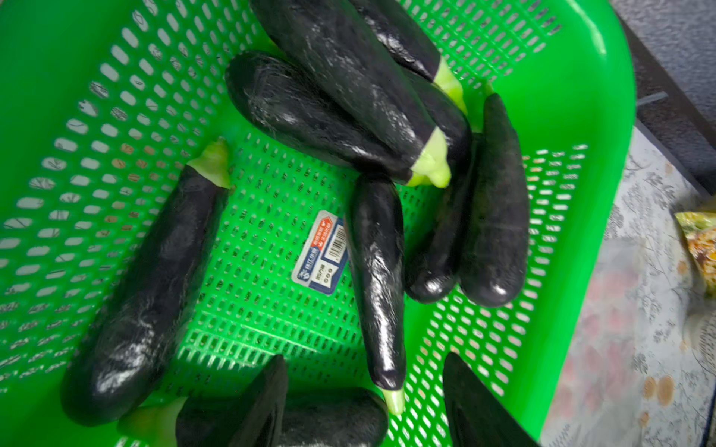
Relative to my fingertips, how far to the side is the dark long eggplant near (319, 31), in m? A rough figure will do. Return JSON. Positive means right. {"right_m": -0.02}
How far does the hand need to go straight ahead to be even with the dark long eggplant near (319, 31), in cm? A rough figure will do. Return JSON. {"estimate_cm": 9}
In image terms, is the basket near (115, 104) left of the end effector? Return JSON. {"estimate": true}
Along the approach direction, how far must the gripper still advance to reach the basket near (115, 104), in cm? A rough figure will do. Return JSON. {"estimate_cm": 5}
